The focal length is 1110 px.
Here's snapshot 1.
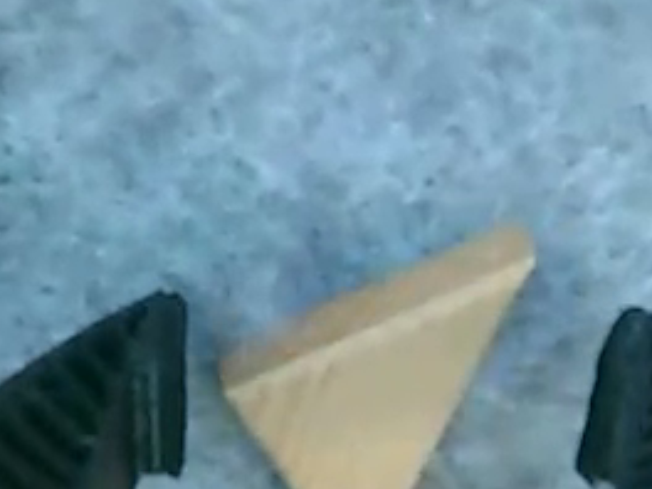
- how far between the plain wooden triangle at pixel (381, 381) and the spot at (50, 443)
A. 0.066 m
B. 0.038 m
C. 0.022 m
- B. 0.038 m
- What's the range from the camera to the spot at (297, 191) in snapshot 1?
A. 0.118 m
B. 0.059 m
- A. 0.118 m
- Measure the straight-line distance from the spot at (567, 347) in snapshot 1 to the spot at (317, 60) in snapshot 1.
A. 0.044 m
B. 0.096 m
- A. 0.044 m
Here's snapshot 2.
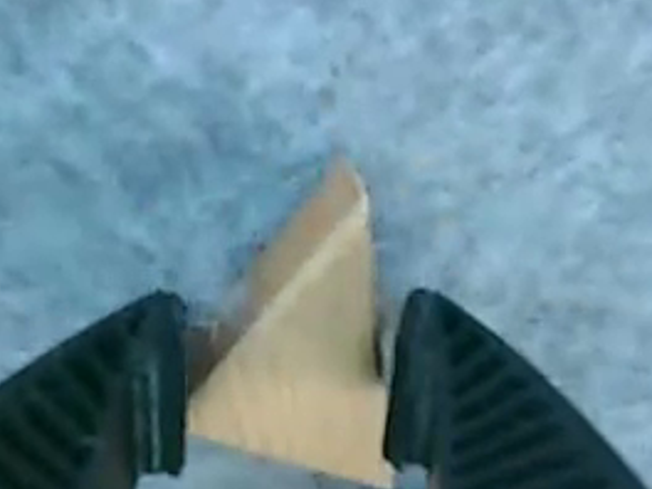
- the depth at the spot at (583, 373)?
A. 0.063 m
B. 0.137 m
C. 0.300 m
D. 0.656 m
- B. 0.137 m
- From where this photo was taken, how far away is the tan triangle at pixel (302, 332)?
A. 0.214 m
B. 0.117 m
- B. 0.117 m
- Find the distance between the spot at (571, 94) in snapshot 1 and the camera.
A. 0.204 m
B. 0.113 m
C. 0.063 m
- B. 0.113 m
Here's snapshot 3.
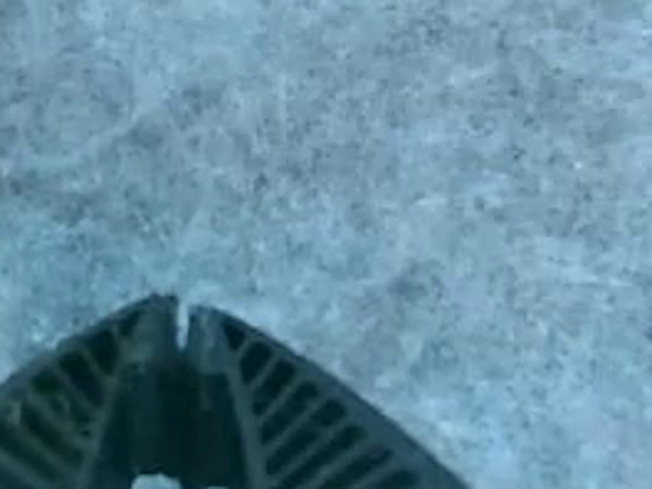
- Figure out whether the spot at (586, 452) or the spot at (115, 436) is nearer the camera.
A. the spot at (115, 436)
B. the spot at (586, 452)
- A. the spot at (115, 436)
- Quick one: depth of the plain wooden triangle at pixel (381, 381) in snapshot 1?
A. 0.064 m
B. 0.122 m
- B. 0.122 m
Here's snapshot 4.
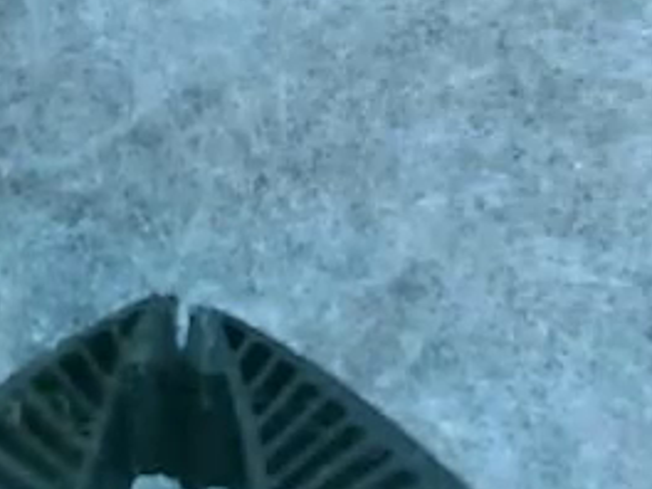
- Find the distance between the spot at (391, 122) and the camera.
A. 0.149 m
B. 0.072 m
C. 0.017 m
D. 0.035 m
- A. 0.149 m
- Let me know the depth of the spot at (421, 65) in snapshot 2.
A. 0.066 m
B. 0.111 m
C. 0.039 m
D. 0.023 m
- B. 0.111 m
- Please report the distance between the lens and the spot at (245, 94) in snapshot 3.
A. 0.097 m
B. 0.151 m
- B. 0.151 m
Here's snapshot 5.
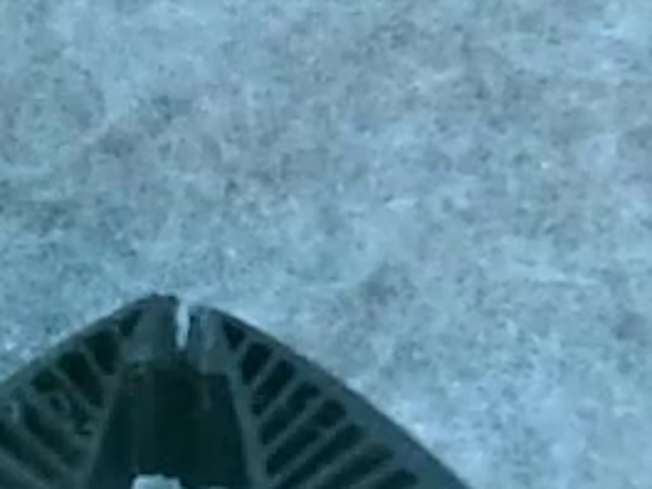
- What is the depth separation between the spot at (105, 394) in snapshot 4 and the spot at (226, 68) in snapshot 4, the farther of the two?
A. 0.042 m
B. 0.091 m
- A. 0.042 m
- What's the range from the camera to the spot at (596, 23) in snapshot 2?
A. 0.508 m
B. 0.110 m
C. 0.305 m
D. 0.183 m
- B. 0.110 m
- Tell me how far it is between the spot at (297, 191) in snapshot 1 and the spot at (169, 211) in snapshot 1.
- 0.014 m
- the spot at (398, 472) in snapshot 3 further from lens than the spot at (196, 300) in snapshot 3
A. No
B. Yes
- A. No
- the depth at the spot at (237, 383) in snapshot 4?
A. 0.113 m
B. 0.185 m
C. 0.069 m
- A. 0.113 m
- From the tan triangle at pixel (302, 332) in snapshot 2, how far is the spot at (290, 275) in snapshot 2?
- 0.006 m
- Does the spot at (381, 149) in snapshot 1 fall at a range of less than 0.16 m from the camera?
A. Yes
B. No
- A. Yes
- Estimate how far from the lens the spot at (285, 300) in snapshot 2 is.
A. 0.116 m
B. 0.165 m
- A. 0.116 m
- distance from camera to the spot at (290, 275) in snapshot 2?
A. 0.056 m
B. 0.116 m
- B. 0.116 m
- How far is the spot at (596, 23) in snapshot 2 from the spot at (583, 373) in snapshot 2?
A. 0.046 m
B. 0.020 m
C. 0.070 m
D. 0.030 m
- A. 0.046 m
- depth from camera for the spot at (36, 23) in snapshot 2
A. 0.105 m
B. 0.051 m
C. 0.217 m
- A. 0.105 m
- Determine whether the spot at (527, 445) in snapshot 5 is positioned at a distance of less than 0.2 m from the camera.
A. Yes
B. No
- A. Yes
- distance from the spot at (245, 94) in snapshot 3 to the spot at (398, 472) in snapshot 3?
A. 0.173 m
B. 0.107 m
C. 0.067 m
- C. 0.067 m
